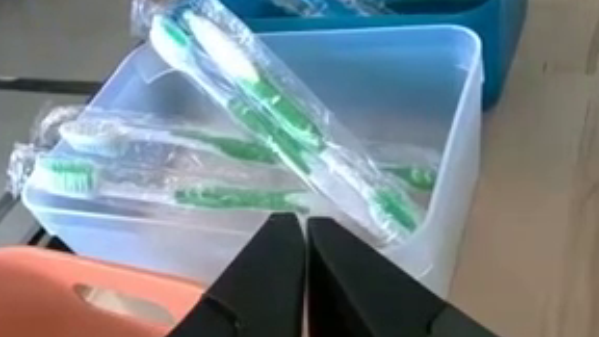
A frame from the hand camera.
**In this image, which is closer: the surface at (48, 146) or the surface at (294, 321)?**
surface at (294, 321)

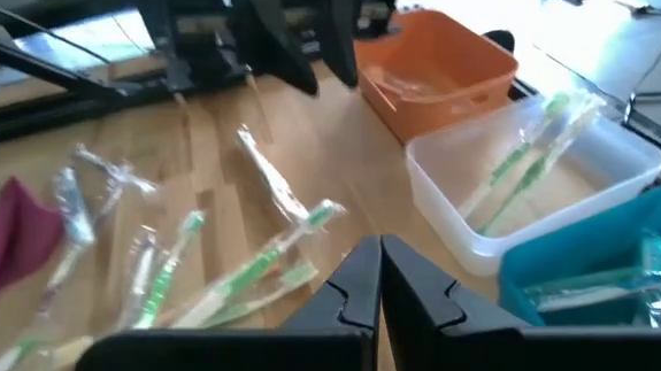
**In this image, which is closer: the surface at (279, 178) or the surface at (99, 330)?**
surface at (99, 330)

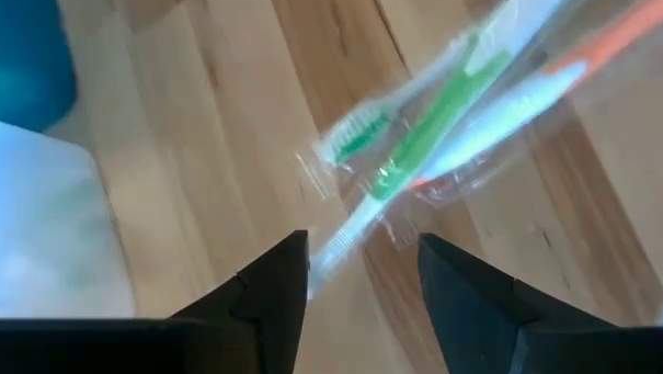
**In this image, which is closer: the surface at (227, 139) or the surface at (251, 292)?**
surface at (251, 292)

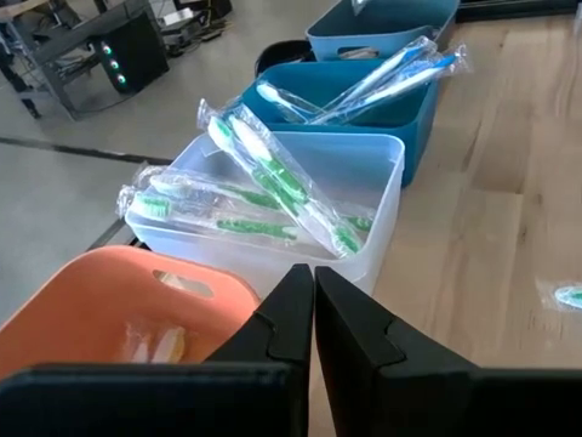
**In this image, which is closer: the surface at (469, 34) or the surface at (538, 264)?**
surface at (538, 264)

